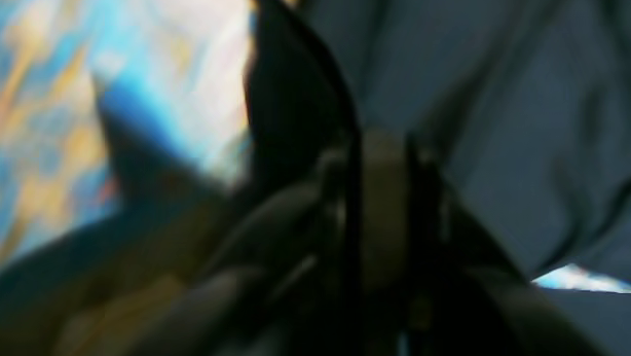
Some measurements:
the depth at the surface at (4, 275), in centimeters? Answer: about 15.0 centimeters
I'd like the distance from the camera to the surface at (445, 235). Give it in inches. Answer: about 3.5 inches
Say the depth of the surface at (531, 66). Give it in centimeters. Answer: about 31.3 centimeters
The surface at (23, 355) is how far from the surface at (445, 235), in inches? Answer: about 4.6 inches
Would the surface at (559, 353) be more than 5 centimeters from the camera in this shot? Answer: yes
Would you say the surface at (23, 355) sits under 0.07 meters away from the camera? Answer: no
